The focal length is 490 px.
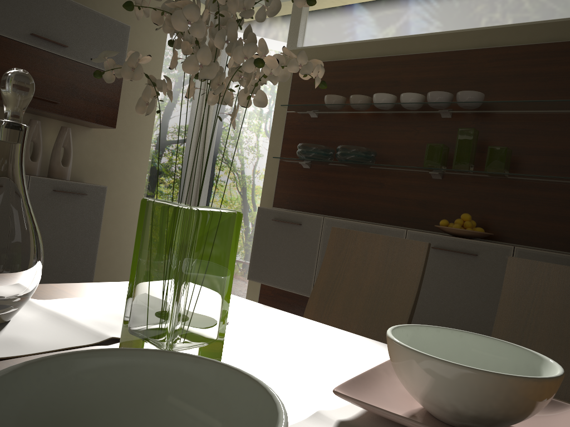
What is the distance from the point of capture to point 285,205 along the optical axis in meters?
4.05

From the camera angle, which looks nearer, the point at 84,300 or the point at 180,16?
the point at 180,16

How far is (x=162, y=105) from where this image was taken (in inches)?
181

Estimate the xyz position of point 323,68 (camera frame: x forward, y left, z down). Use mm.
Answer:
(770, -59, -226)

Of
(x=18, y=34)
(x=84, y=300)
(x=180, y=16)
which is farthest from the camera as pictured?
(x=18, y=34)

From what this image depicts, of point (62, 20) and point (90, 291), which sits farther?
point (62, 20)

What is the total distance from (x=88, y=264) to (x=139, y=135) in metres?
1.24

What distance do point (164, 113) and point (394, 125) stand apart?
2224 mm

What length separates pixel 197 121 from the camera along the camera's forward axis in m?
4.91

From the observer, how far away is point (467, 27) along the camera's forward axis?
3.39 m

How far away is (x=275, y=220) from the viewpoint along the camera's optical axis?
361 centimetres

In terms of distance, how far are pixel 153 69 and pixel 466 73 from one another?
103 inches

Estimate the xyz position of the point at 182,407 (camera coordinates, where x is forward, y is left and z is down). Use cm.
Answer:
(46, 10, 18)

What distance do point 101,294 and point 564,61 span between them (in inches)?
113

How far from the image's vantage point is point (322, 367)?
2.84 ft

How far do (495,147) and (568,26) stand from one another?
0.84 meters

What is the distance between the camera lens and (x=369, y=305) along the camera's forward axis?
153 cm

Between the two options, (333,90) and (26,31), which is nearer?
(26,31)

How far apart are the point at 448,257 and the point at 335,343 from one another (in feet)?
6.50

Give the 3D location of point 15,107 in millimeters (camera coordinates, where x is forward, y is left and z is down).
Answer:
(818, 447, -176)

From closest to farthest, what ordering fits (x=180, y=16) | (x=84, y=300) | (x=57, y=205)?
(x=180, y=16)
(x=84, y=300)
(x=57, y=205)

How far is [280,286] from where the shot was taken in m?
3.57

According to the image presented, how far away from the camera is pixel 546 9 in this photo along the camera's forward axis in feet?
10.1
